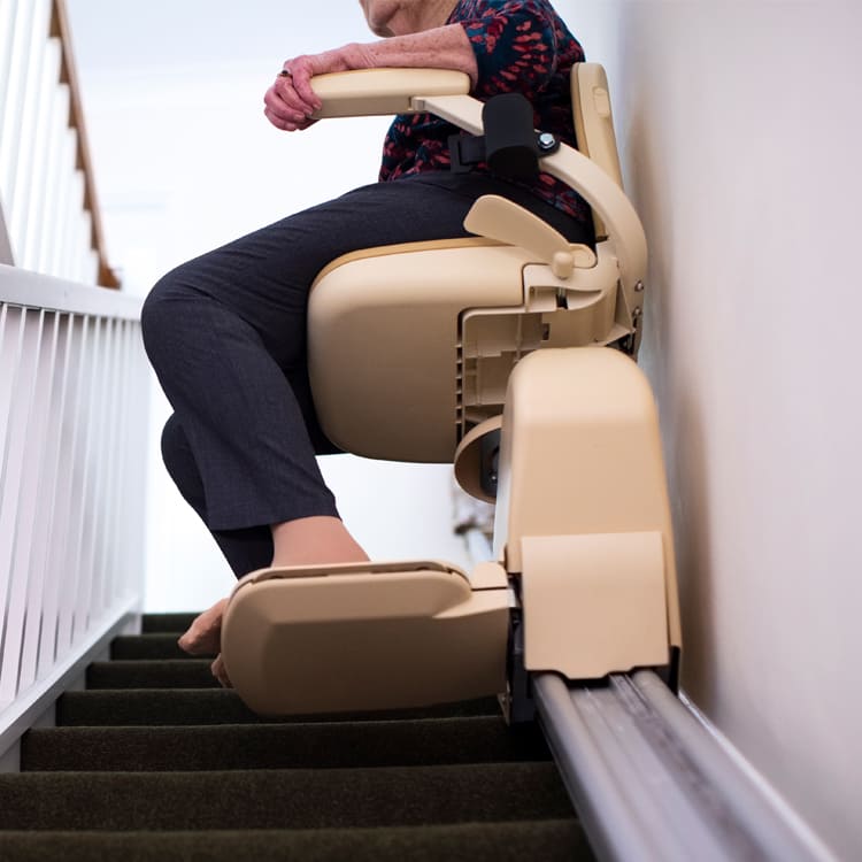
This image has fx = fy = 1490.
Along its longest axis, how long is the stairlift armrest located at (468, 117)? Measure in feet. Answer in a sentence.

It comes to about 1.5 feet.

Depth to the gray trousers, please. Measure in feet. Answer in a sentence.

The depth is 6.0 feet.

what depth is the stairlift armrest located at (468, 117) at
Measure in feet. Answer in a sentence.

It's about 6.2 feet away.

